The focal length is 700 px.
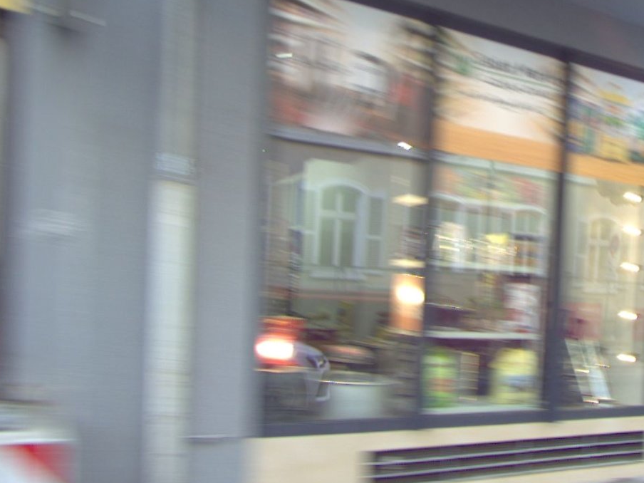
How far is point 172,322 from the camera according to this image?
402 cm

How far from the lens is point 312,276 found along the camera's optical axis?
1356cm

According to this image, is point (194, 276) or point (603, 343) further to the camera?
point (603, 343)

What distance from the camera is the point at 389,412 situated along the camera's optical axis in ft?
16.9

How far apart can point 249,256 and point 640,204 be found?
140 inches

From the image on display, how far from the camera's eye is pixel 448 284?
1295 cm

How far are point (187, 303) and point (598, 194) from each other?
4.05m

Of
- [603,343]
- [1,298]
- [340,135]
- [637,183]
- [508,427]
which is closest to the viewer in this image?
[1,298]

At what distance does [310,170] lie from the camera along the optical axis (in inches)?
556

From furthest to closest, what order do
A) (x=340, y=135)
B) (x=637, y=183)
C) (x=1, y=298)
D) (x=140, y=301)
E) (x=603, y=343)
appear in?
(x=603, y=343), (x=637, y=183), (x=340, y=135), (x=140, y=301), (x=1, y=298)

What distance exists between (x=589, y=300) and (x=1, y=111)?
4881mm

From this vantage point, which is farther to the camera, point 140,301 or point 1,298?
point 140,301

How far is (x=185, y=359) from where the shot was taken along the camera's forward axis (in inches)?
158

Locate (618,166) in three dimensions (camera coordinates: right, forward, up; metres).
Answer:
(2.38, 5.43, 0.59)

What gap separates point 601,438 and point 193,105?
417cm

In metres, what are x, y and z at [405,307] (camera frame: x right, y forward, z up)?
(0.58, 4.78, -0.44)

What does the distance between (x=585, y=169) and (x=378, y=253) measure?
22.2 ft

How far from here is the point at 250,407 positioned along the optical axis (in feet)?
13.8

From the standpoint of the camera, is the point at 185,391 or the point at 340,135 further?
the point at 340,135

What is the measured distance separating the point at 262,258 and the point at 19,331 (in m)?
1.62

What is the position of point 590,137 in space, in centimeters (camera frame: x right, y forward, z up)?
(208, 528, 78)

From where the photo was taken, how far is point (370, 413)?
16.0ft

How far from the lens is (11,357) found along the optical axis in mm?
3745
